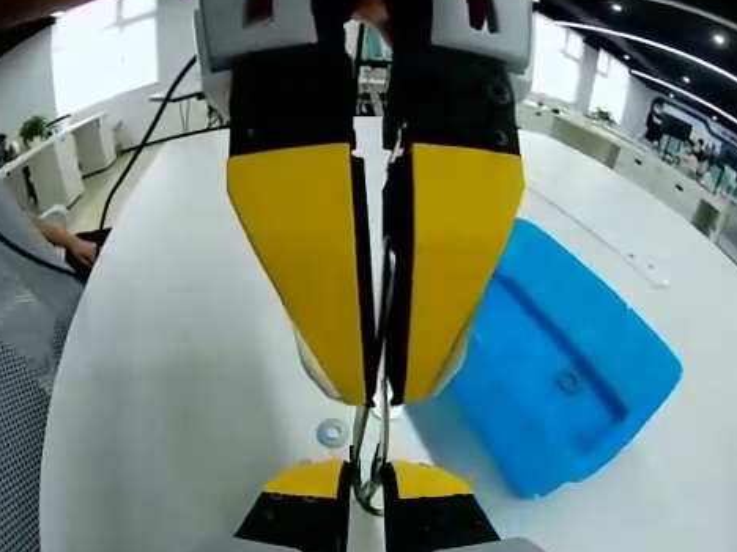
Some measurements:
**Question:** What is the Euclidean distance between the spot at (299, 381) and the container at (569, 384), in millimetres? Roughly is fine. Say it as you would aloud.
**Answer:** One hundred sixty-six millimetres

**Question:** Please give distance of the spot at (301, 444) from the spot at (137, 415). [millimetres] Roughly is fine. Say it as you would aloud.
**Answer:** Ninety-seven millimetres

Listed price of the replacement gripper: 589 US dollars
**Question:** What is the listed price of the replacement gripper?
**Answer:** 589 US dollars

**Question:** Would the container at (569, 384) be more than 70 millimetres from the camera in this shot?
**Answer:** Yep

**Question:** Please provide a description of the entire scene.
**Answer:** A gripper with yellow and black fingers holds a thin, looped metal object above a white table, with a second pair of yellow and black tips visible at the bottom of the view. A flat metal ring lies on the table, and a blue bin with a small ring inside it stands to the right. The background is a bright office with windows, white counters and green plants, and part of a seated person is visible at the left.

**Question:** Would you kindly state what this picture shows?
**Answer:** The picture shows yellow and black gripper fingers holding a thin metal object over a white table beside a blue bin in an office.

